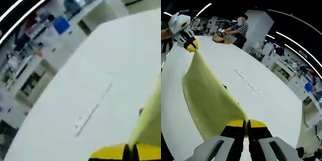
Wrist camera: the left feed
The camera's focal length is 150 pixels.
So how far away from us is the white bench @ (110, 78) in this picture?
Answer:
Its depth is about 52.3 centimeters.
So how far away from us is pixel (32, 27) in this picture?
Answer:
Its depth is about 513.3 centimeters.
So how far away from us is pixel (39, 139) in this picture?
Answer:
Its depth is about 64.1 centimeters.
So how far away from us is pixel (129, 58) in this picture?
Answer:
Its depth is about 52.0 centimeters.
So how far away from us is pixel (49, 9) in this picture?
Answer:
Its depth is about 515.1 centimeters.
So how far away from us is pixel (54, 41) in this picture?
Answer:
Its depth is about 240.0 centimeters.
